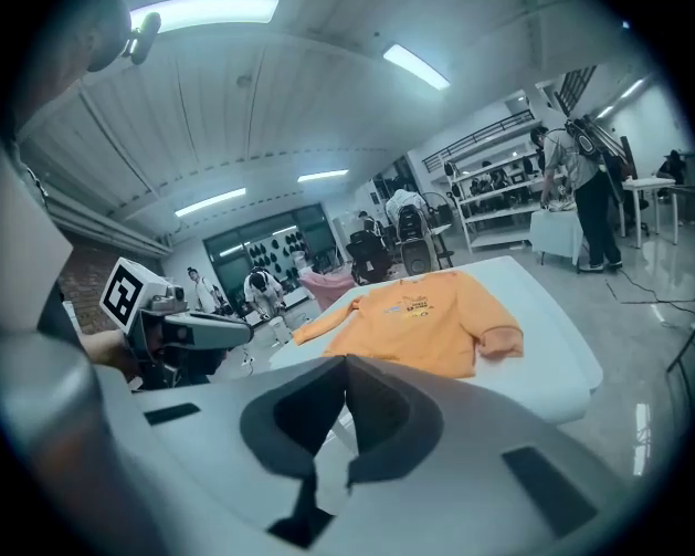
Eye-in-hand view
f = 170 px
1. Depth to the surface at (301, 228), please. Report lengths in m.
around 4.63 meters
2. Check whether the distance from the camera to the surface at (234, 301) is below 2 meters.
nope
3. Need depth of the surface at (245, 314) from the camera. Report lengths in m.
around 3.79 meters
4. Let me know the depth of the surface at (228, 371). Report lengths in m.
around 2.03 meters
